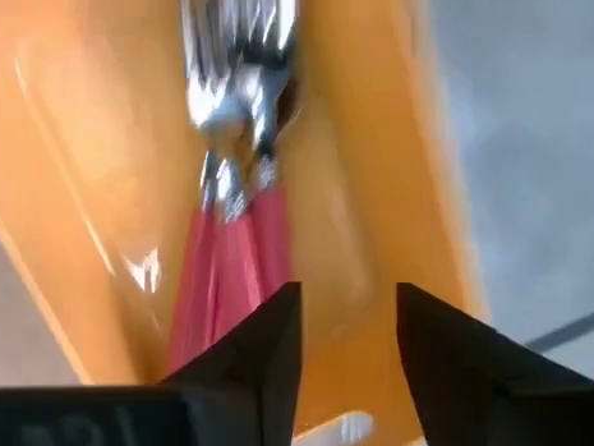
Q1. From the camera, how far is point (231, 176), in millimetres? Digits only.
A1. 174

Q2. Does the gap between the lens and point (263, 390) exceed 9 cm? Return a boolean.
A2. False

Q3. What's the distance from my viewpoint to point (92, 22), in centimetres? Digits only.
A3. 16.6

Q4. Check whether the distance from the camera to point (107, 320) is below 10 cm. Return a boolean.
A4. False

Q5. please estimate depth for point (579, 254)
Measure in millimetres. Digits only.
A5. 256

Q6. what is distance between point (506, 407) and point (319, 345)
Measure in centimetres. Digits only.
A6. 16.5

